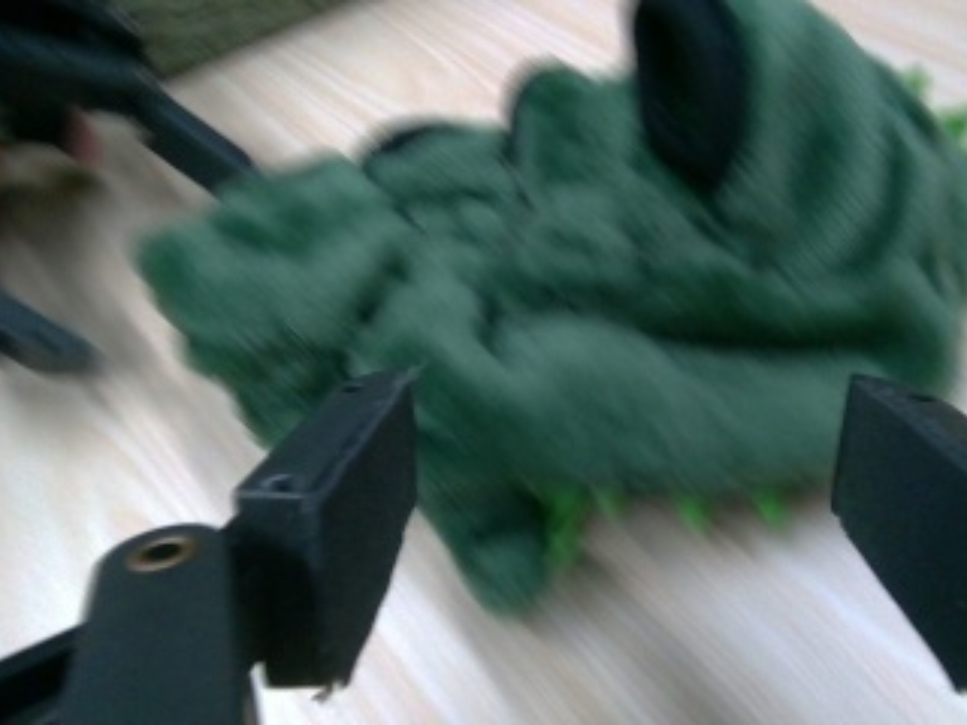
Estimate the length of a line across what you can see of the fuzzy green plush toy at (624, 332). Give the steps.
Real span ≈ 13.5 cm
Opposite edges: (517, 91), (706, 516)
Span in the image = √((706 − 517)² + (516 − 91)²) = 465 px
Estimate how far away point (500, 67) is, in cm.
28.8
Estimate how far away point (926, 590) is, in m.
0.080
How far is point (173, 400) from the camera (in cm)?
20.3
